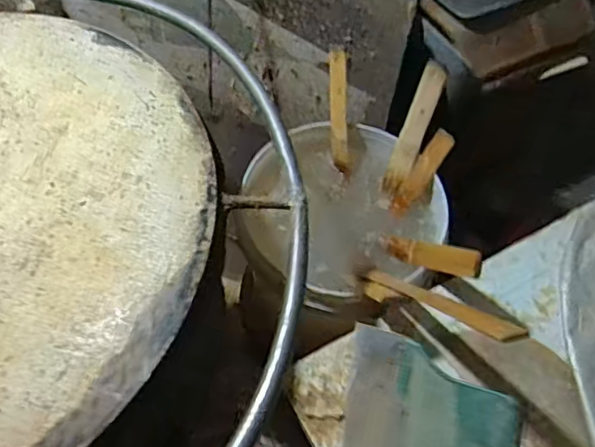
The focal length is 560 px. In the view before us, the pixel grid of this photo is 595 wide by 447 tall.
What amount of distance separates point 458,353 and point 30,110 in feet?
1.88

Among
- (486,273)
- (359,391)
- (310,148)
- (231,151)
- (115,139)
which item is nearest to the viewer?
(359,391)

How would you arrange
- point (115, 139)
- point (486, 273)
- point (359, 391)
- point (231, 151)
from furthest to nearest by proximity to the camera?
point (231, 151)
point (486, 273)
point (115, 139)
point (359, 391)

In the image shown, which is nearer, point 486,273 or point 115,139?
point 115,139

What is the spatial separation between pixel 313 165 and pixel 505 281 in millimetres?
311

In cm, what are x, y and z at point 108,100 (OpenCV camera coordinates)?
(-22.3, -14.5, 63.0)

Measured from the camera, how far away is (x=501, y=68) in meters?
1.22

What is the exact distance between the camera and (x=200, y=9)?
0.86m

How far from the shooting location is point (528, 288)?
0.74m

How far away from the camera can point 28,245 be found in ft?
1.71

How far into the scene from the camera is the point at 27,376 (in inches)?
17.94

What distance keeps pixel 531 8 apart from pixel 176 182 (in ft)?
3.09

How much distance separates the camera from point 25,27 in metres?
0.69

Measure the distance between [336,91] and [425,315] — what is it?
1.115ft

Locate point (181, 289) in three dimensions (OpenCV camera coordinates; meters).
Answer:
(-0.108, 0.060, 0.508)

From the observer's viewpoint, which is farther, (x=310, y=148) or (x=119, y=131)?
(x=310, y=148)

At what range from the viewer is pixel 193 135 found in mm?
606

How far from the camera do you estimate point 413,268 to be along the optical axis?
748mm

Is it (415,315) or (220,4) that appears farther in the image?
(220,4)

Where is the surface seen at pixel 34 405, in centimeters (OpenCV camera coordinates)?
(-21.6, 14.9, 44.2)

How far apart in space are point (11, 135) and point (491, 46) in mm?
970

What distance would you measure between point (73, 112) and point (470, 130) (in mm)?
866

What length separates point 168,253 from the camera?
1.722 ft
